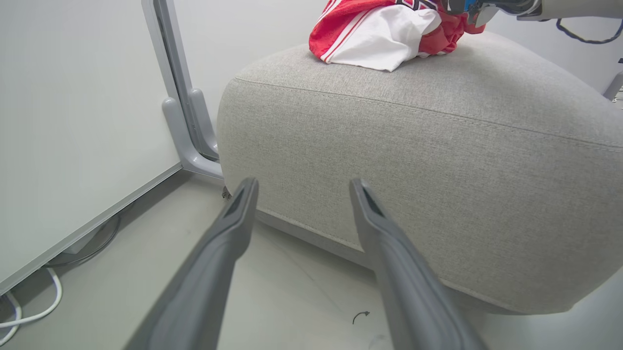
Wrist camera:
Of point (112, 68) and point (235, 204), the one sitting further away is point (112, 68).
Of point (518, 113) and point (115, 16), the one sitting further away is point (115, 16).
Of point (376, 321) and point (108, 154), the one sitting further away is point (108, 154).
